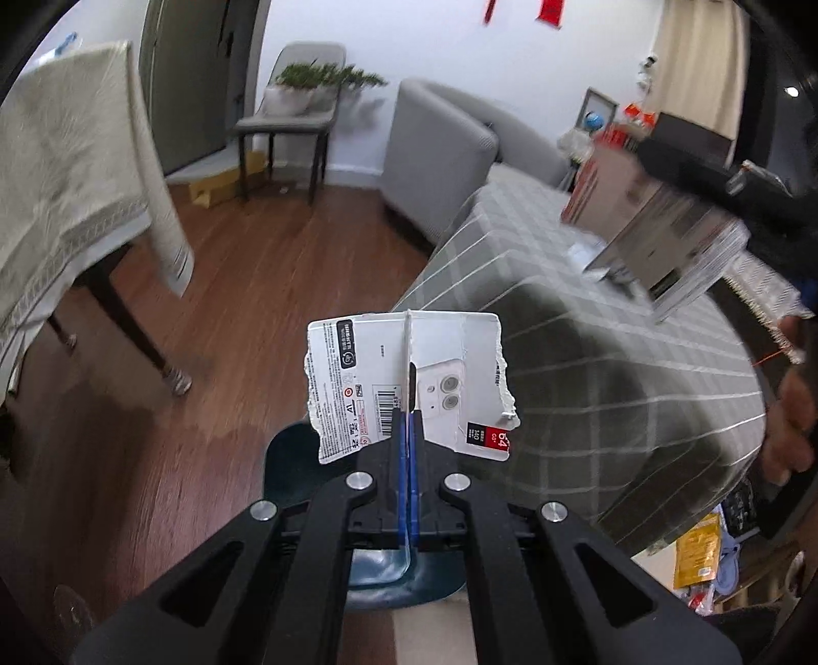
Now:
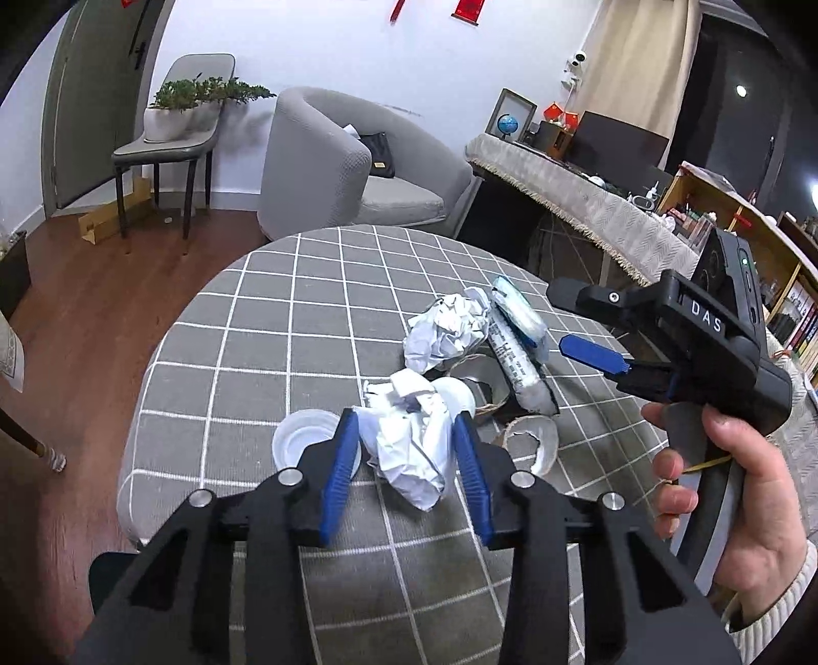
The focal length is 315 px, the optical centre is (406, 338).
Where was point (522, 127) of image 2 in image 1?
[606, 124]
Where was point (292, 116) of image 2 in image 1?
[416, 101]
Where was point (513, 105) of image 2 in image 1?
[596, 103]
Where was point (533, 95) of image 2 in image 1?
[613, 95]
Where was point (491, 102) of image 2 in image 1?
[577, 100]
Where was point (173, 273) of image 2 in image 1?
[300, 233]
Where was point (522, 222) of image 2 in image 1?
hidden
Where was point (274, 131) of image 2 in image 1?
[398, 115]
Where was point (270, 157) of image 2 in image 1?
[395, 138]
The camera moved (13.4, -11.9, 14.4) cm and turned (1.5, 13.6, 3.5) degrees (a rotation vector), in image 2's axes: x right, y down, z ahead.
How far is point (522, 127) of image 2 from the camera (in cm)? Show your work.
Same point in image 1: (606, 124)
Lens distortion: too large to triangulate
Estimated depth ≈ 136.3 cm
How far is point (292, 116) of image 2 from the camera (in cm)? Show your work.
Same point in image 1: (416, 101)
Lens distortion: too large to triangulate
Estimated depth ≈ 72.9 cm
